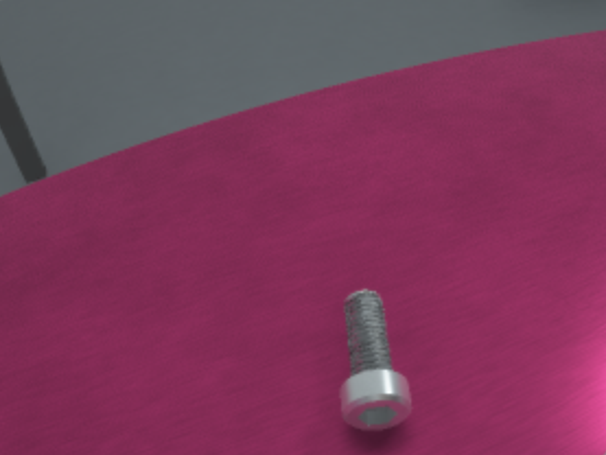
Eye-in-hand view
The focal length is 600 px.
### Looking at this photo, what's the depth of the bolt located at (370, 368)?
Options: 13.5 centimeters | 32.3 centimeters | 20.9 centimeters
20.9 centimeters

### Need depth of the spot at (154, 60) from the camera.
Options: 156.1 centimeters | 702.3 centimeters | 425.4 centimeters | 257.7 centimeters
257.7 centimeters

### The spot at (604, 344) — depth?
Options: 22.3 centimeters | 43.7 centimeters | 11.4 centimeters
22.3 centimeters

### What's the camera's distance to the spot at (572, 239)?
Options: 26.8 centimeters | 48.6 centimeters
26.8 centimeters

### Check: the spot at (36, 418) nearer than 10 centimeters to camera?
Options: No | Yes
No

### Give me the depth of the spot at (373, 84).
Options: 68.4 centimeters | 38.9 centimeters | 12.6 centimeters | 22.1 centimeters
38.9 centimeters

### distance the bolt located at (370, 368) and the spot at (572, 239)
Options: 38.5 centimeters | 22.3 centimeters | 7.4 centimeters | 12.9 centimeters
12.9 centimeters

